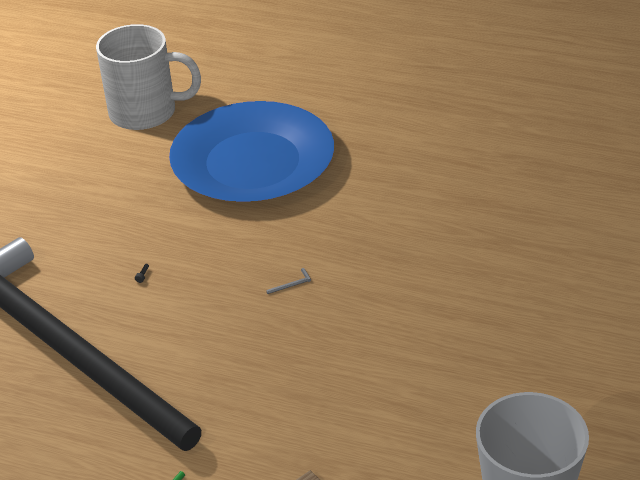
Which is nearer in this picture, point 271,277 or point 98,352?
point 98,352

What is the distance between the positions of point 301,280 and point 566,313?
258 millimetres

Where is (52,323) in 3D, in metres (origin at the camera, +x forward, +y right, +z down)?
(1.304, -0.252, 0.079)

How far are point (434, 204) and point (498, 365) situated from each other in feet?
0.782

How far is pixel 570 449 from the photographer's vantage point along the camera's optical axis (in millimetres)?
1094

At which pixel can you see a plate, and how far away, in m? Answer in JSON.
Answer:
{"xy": [251, 151], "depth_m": 1.525}

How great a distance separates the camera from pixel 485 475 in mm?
1072

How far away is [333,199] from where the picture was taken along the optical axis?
4.795 feet

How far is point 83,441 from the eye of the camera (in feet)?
4.019

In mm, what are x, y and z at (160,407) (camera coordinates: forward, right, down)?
(1216, -140, 147)

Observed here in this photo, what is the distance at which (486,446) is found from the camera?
43.16 inches

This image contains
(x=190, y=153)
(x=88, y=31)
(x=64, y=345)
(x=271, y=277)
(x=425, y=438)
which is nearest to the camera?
(x=425, y=438)

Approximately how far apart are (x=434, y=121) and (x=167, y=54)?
308 millimetres

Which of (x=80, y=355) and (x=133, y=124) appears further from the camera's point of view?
(x=133, y=124)

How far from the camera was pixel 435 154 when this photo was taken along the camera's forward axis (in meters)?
1.511

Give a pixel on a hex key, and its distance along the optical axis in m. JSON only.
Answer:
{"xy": [291, 284], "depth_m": 1.361}

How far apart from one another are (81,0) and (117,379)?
0.712 m

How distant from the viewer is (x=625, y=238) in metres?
1.391

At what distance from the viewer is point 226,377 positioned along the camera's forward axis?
1.275 metres
